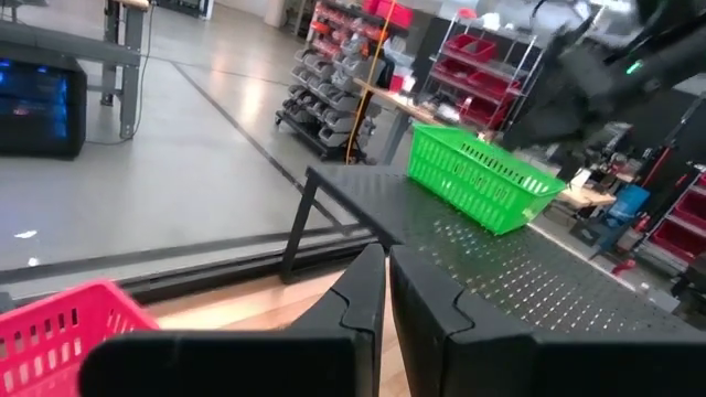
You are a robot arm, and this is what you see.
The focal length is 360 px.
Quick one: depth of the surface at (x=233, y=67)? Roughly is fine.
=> I'd estimate 4.71 metres.
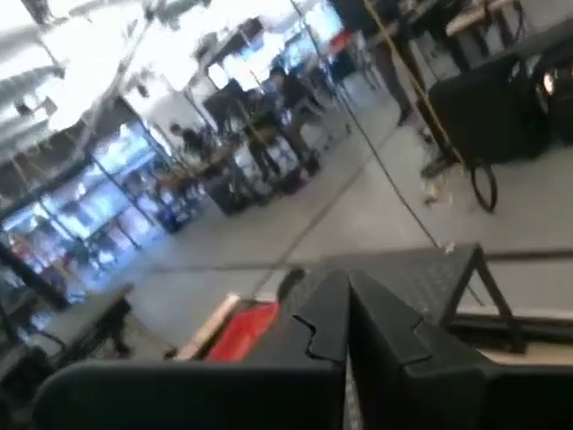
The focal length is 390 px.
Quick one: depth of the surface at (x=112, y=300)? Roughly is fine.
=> I'd estimate 1.08 metres.
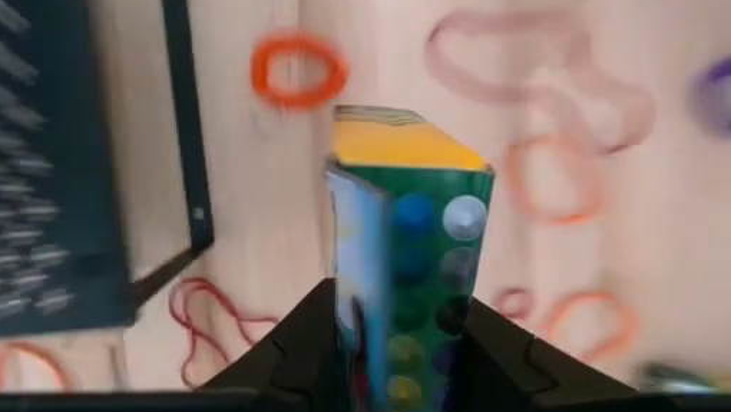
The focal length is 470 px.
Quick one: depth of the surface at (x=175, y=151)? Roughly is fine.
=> I'd estimate 0.29 metres.
